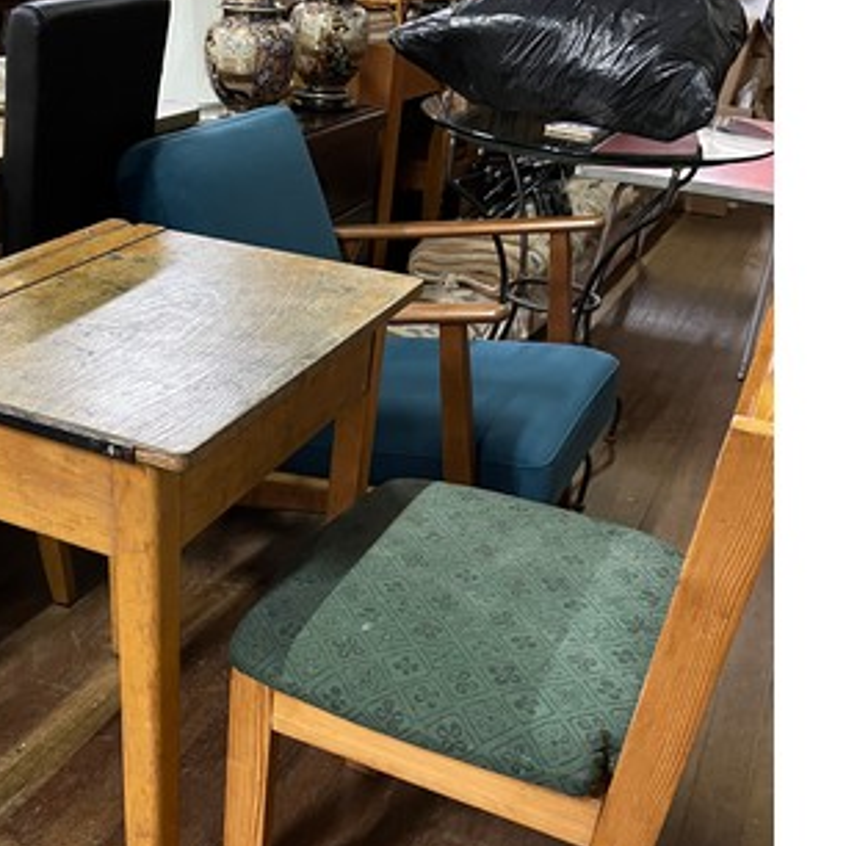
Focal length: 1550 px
How far away from the viewer does the black bin bag sit?
A) 185cm
B) 128cm
C) 267cm
D) 89cm
C
Tell me how far into the scene the decorative vase at (327, 37) sits, measured from the camera.
A) 131cm
B) 61cm
C) 28cm
D) 282cm
D
Please estimate how far the black bin bag at (593, 42) lies from the decorative vase at (327, 37).
A) 28cm
B) 48cm
B
